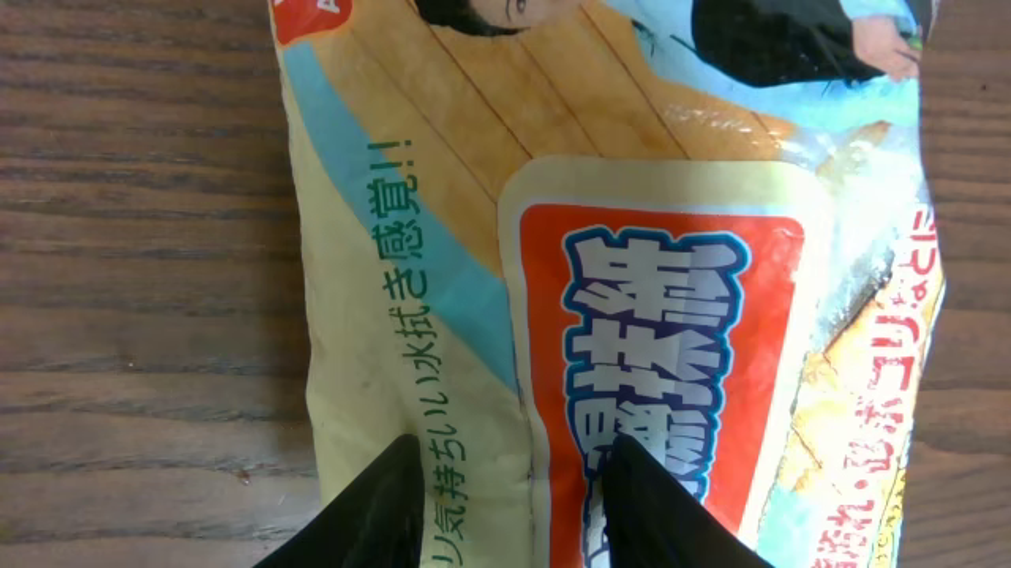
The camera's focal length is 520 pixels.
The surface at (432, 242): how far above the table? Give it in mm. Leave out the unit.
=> 43
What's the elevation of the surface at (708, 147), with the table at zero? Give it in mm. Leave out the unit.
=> 57
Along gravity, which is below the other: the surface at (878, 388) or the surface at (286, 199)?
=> surface at (286, 199)
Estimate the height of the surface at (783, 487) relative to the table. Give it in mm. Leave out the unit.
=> 50
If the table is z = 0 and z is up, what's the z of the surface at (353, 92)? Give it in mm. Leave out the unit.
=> 42
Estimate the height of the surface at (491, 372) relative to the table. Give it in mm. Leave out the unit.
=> 43
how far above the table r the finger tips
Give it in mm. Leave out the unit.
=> 30
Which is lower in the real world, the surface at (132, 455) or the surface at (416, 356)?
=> surface at (132, 455)
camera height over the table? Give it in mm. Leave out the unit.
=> 121
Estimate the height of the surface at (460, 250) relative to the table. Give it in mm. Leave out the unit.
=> 44
